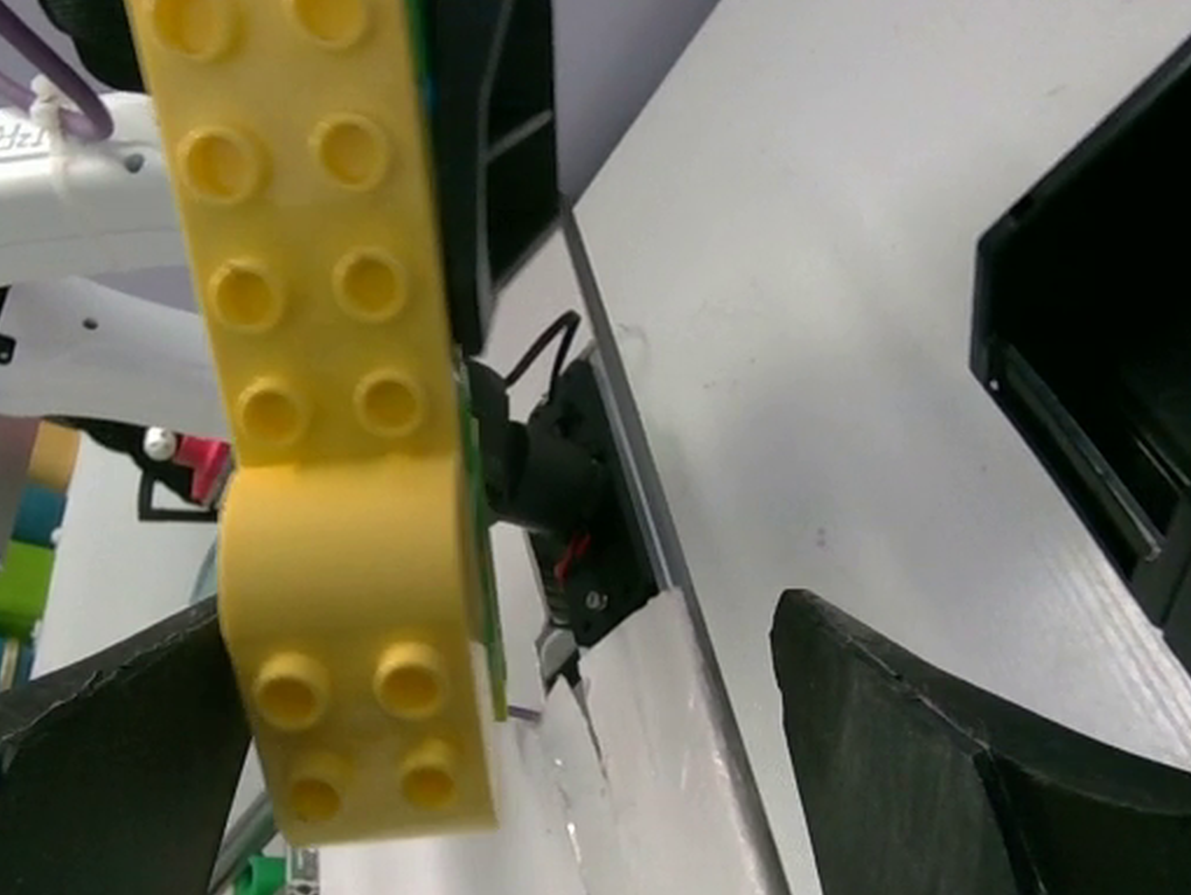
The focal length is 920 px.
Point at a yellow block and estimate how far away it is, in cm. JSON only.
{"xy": [272, 43], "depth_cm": 10.4}
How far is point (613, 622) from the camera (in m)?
0.53
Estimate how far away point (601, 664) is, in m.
0.54
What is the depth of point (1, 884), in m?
0.08
